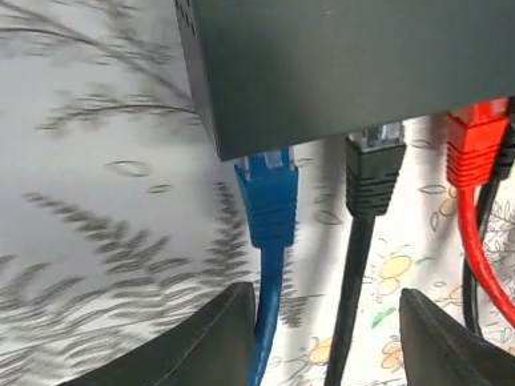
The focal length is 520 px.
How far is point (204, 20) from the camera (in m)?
0.08
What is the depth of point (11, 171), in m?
0.11
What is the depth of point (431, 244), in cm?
18.7
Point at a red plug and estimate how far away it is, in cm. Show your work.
Location: (475, 127)
Edges: (449, 143), (499, 143)
Apparent size = 499 - 449 = 50 px
Physical size: about 1.4 cm
Depth = focal length * physical size / apparent size = 520 * 1.4 / 50 = 14.6 cm
